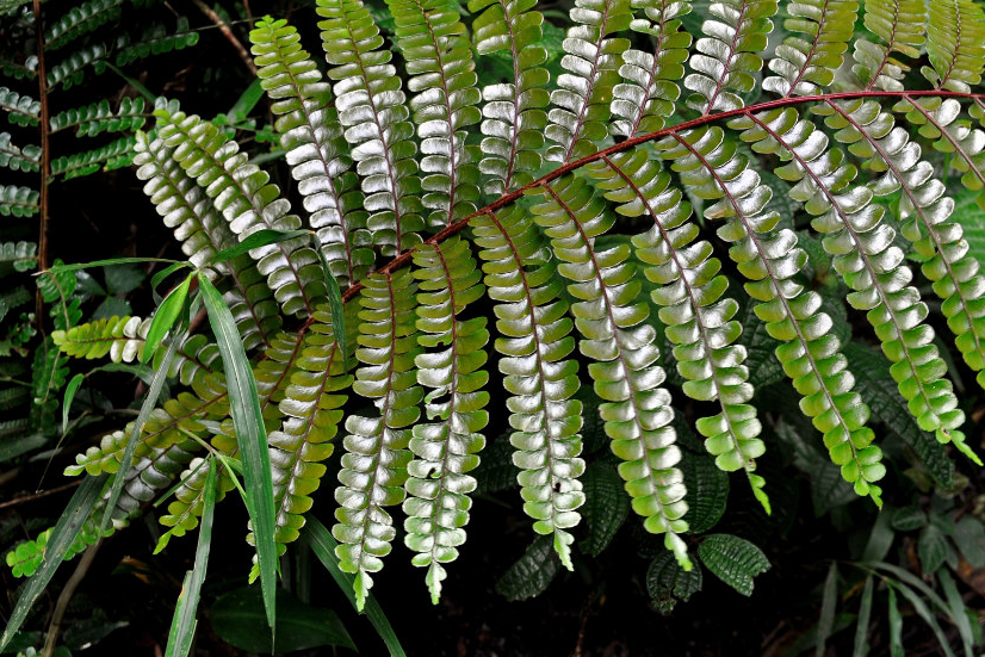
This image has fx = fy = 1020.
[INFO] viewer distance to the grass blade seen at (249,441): 53.9 cm
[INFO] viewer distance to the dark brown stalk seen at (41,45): 74.3 cm
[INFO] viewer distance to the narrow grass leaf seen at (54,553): 59.5 cm
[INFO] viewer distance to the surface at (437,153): 62.3 cm
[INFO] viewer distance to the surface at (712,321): 55.9 cm
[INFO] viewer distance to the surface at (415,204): 63.1 cm
